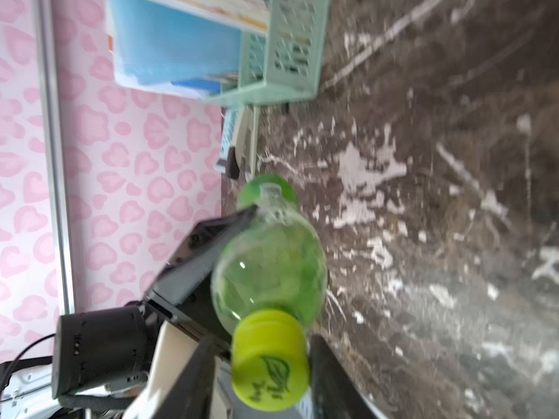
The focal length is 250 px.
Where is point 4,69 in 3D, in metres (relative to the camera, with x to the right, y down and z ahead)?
(-0.582, -0.276, 0.479)

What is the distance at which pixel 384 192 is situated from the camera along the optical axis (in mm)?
295

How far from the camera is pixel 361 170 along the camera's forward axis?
0.320 meters

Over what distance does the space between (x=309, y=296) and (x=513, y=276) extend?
0.617 feet

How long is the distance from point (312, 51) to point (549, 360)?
37.7 centimetres

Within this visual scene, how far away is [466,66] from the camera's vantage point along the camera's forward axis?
22.7cm

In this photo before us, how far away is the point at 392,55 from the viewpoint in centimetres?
28.0

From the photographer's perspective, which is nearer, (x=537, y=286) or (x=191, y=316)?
(x=191, y=316)

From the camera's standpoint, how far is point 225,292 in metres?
0.128

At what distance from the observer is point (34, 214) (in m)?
0.540

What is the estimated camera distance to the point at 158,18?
344 millimetres

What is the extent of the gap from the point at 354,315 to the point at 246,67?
37.5 centimetres

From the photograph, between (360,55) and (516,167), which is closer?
(516,167)

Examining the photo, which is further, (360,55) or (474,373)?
(360,55)

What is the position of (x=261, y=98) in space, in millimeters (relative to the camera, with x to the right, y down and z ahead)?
(-33, -181, 435)

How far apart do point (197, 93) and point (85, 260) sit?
49.4 cm

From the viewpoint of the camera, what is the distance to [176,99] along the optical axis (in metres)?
0.676
